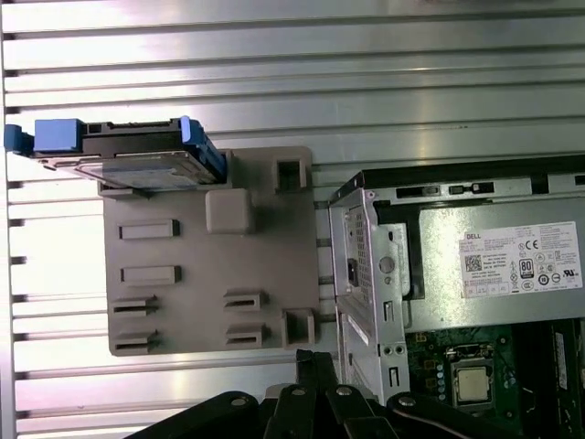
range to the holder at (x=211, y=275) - 0.371 m.
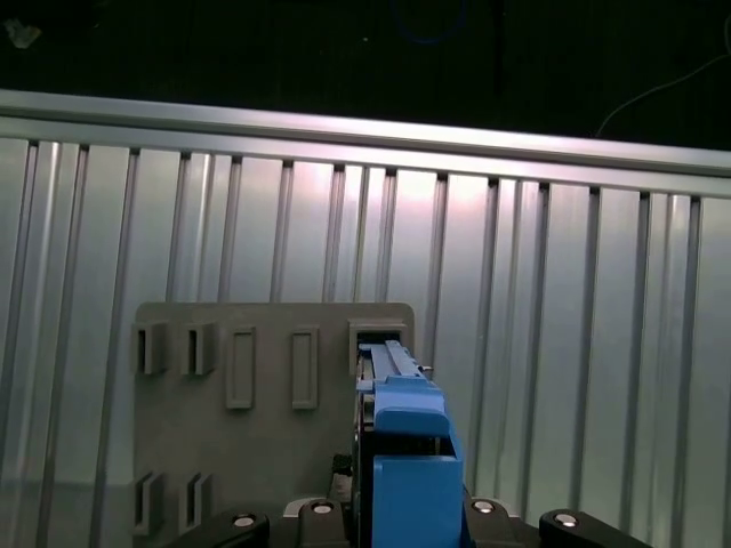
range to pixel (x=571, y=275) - 0.347 m.
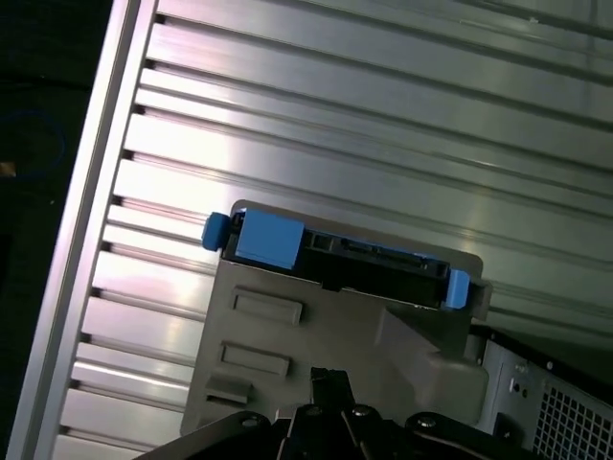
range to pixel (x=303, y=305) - 0.313 m.
